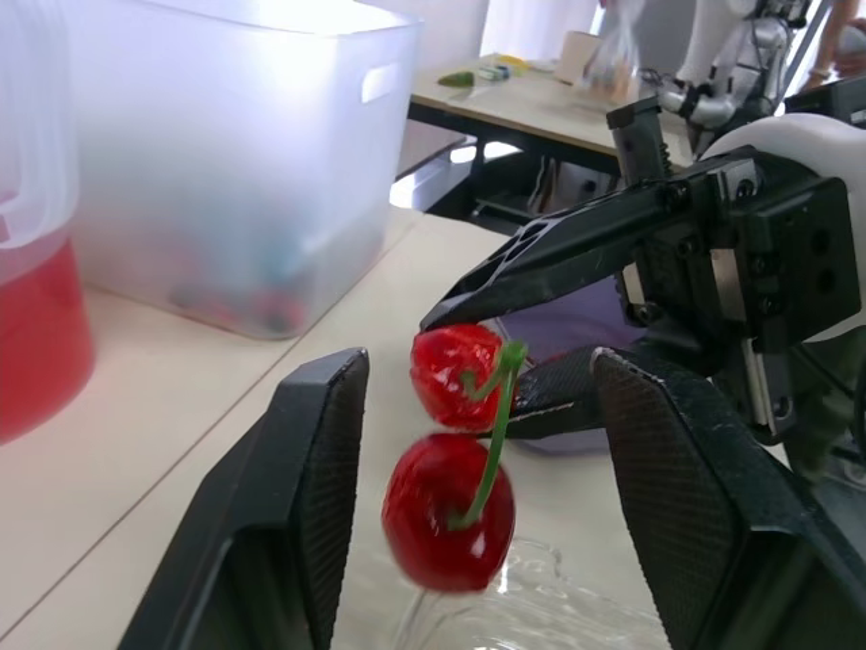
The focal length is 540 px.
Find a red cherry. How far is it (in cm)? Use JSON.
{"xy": [437, 474], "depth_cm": 10.2}
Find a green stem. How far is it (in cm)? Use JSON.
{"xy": [512, 355], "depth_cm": 10.8}
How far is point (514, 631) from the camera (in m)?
0.259
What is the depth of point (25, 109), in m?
0.236
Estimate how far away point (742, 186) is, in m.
0.124
